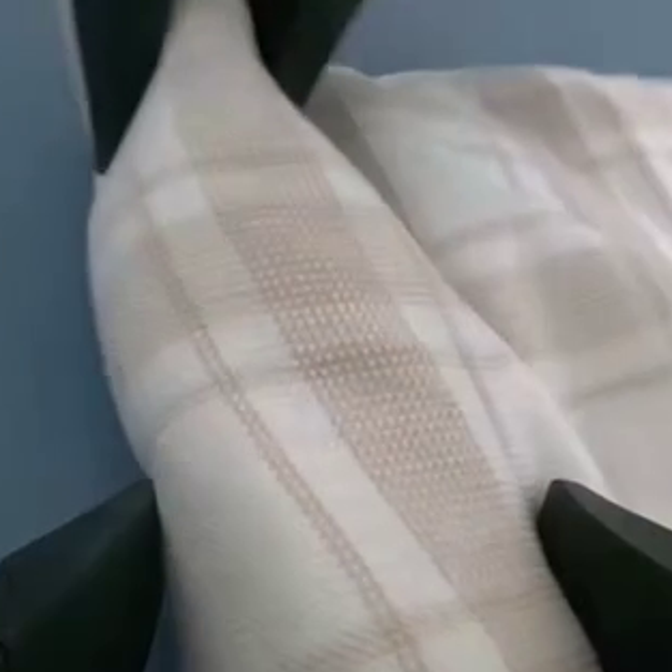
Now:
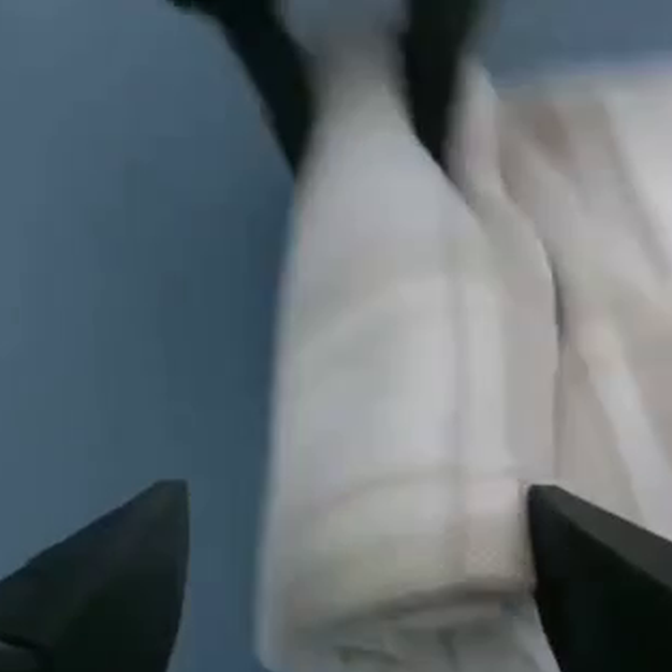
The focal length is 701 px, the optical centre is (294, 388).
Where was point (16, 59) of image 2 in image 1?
out of view
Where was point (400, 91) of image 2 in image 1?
moved
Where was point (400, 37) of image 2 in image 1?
moved
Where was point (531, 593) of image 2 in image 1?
on the gripper
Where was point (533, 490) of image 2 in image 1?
on the gripper
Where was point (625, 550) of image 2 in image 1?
on the gripper
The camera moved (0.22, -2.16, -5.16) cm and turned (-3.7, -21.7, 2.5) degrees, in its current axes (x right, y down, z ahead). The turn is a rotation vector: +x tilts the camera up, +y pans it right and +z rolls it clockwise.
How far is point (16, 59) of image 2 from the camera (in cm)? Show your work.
Same point in image 1: out of view, so can't triangulate
Depth ≈ 29.8 cm
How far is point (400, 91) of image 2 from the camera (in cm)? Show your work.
Same point in image 1: it moved, so can't triangulate
Depth ≈ 16.7 cm
